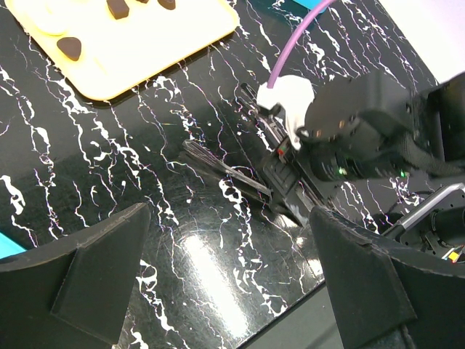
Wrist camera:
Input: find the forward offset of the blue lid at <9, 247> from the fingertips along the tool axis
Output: 0.061 metres
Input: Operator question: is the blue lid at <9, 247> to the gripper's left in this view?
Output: yep
